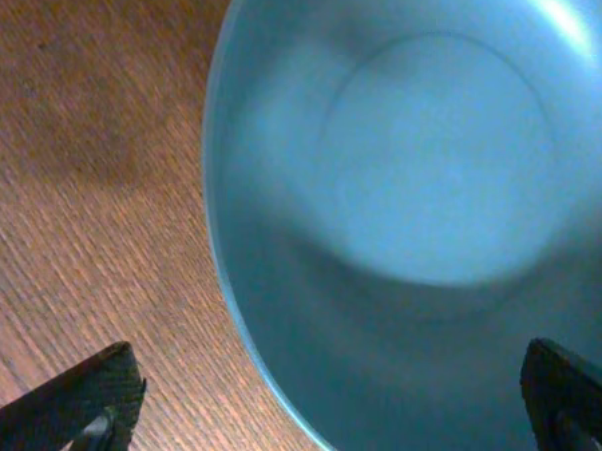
Operator: How much should the claw move across and up or down to aim at the teal bowl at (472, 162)?
Robot: 6 cm right, 1 cm up
Operator: Is the teal bowl still farther away than 20 cm along the line the tool tip is pointing?
Robot: no
